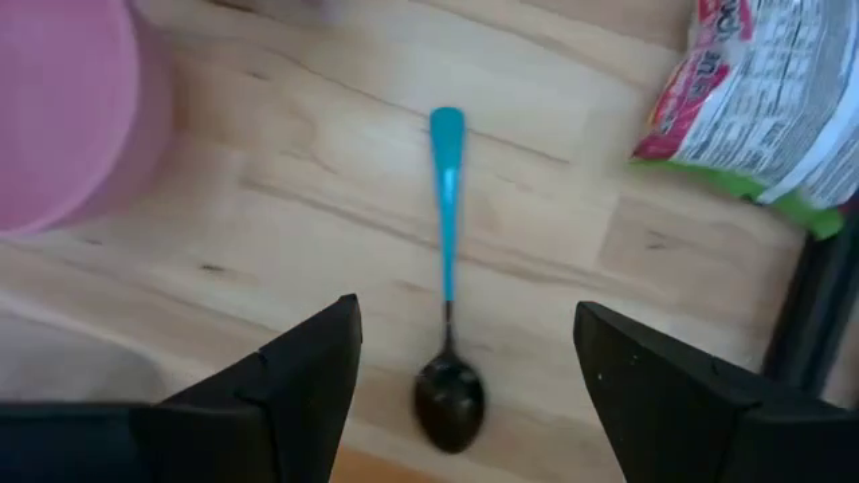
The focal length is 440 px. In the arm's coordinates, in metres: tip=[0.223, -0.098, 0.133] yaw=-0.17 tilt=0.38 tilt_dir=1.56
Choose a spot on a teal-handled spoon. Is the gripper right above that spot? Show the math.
Teal-handled spoon: pixel (446, 242)
Where the gripper would land: (464, 278)
Error right in the image ≈ -0.011 m
Error up in the image ≈ 0.020 m
Image right, in the arm's axes = (cos(yaw), sin(yaw)) = (cos(-0.17), sin(-0.17)) = (0.986, -0.169)
Image up, in the arm's axes = (-sin(yaw), cos(yaw)) = (0.169, 0.986)
Move = error right × image right + error up × image up = -0.011 × (0.986, -0.169) + 0.020 × (0.169, 0.986) = (-0.007, 0.022) m
Target = tip + move = (0.223, -0.098) + (-0.007, 0.022) = (0.216, -0.076) m
Length of the move = √((-0.007)² + 0.022²) = 0.023 m
Lined up (within 0.02 m)? 0.023 ≥ 0.02, so no
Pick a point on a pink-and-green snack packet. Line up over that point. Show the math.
Pink-and-green snack packet: pixel (765, 108)
Where the gripper would land: (464, 278)
Error right in the image ≈ 0.147 m
Error up in the image ≈ 0.086 m
Image right, in the arm's axes = (cos(yaw), sin(yaw)) = (cos(-0.17), sin(-0.17)) = (0.986, -0.169)
Image up, in the arm's axes = (-sin(yaw), cos(yaw)) = (0.169, 0.986)
Move = error right × image right + error up × image up = 0.147 × (0.986, -0.169) + 0.086 × (0.169, 0.986) = (0.159, 0.060) m
Target = tip + move = (0.223, -0.098) + (0.159, 0.060) = (0.382, -0.038) m
Length of the move = √(0.159² + 0.060²) = 0.170 m
Lined up before the move (within 0.02 m)? 0.170 ≥ 0.02, so no
